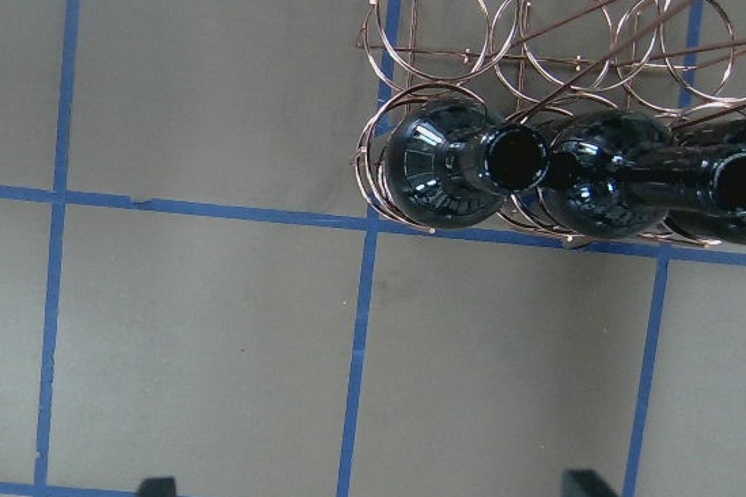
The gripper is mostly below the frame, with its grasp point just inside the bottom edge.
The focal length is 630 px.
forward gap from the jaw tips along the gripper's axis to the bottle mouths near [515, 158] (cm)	9
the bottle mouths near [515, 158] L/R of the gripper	right
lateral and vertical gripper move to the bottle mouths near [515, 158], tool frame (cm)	right by 6 and up by 9
